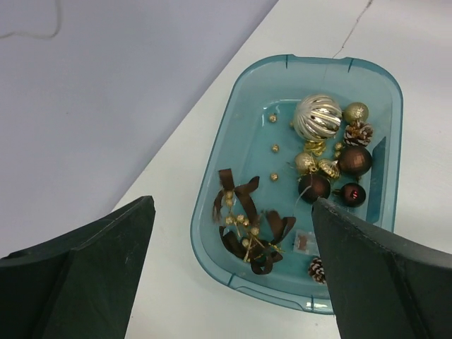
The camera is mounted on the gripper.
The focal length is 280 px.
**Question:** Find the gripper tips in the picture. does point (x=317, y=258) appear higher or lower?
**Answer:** In the picture, point (x=317, y=258) appears lower than the gripper tips.

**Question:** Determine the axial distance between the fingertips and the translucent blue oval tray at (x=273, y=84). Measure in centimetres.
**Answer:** Around 35 centimetres forward.

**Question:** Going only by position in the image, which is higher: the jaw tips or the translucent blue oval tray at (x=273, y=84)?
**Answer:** In the image, the translucent blue oval tray at (x=273, y=84) appears higher than the jaw tips.

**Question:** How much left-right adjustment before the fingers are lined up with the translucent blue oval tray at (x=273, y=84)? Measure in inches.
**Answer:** From here, 3 inches to the right.

